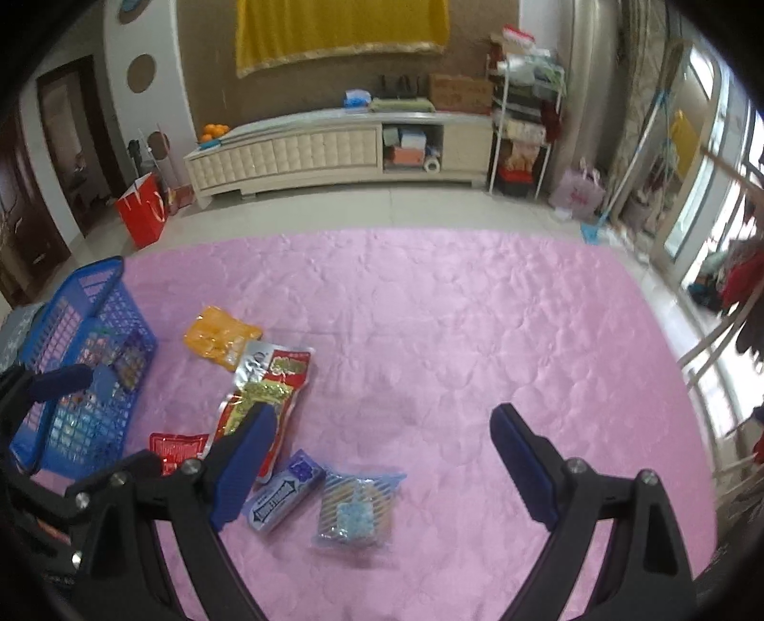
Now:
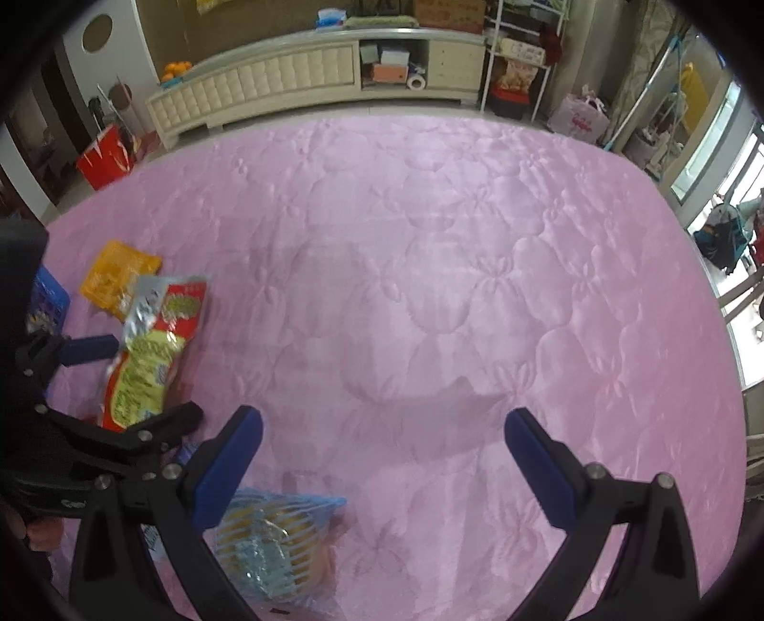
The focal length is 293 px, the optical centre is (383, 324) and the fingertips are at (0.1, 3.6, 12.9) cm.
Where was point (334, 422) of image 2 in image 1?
[396, 437]
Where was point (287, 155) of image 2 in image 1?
[349, 261]
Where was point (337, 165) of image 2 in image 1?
[388, 275]
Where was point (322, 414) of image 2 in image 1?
[389, 433]
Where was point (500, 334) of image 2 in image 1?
[489, 389]
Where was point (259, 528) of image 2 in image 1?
[357, 493]
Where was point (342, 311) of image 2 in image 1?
[399, 375]
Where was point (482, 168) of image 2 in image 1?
[484, 278]
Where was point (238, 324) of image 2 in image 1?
[332, 380]
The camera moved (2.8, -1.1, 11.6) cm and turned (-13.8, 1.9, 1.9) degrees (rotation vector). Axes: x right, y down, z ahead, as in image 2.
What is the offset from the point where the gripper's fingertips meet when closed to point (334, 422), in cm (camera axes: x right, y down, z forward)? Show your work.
Match in image 1: (396, 437)
Lens distortion: small
Corrected for the turn = (396, 437) rotated by (13.8, -1.9, -1.9) degrees = (388, 361)
Disparity in y = 361 − 422 = -61 px
Pixels from centre = 361 − 324 = 37 px
Depth = (focal length × move down − pixels from centre × move ahead) / disparity = (293 × (-1.1) − 37 × 11.6) / (-61) = (-322.3 − 429.2) / (-61) = -751.5 / (-61) = 12.3 cm
Right of the camera ≈ -2.2 cm
Down from the camera ≈ 4.3 cm
Offset = (right, down, depth) − fingertips = (-2.2, 4.3, 12.3) − (0.1, 3.6, 12.9) = (-2.3, 0.7, -0.6) cm
Would closing now pinch that exact spot? maybe
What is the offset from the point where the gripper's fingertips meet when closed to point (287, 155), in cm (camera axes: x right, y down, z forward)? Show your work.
Match in image 1: (349, 261)
Lens distortion: too large to triangulate
Depth ≈ 22.5 cm
Right of the camera ≈ -8.9 cm
Down from the camera ≈ -15.5 cm
Offset = (right, down, depth) − fingertips = (-8.9, -15.5, 22.5) − (0.1, 3.6, 12.9) = (-9.0, -19.1, 9.6) cm
Would closing now pinch that exact spot? no
